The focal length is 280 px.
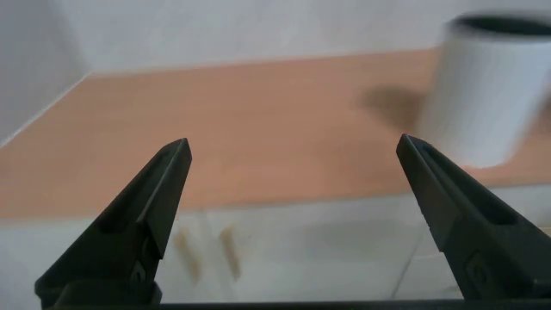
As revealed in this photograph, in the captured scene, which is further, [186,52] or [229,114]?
[186,52]

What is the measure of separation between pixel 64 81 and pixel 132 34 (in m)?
0.235

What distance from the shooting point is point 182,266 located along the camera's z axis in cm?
57.9

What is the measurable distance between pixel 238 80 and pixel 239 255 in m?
0.474

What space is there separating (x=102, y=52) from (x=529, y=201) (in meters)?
1.149

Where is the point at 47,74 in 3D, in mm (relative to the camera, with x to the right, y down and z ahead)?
(-591, -221, 719)

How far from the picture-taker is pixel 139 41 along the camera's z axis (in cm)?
85.5

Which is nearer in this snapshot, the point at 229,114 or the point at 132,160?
the point at 132,160

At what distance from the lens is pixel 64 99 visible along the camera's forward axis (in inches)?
29.45

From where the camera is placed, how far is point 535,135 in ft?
1.718

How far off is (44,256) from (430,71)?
39.42 inches

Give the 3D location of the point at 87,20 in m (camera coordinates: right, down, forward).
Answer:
(-0.548, -0.407, 0.808)

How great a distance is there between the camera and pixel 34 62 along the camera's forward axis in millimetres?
681

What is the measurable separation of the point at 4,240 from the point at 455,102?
2.579 feet

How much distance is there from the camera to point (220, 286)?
65.3 centimetres

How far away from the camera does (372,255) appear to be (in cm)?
58.9

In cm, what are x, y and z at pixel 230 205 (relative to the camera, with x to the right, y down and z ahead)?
(-6.7, 7.0, 42.6)

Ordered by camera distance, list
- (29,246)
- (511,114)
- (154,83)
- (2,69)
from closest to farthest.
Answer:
1. (511,114)
2. (29,246)
3. (2,69)
4. (154,83)

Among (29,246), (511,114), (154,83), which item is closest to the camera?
(511,114)

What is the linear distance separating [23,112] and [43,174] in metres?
0.265

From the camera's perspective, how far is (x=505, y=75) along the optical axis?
0.362m

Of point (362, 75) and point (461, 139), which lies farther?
point (362, 75)

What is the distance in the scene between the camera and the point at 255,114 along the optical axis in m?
0.629
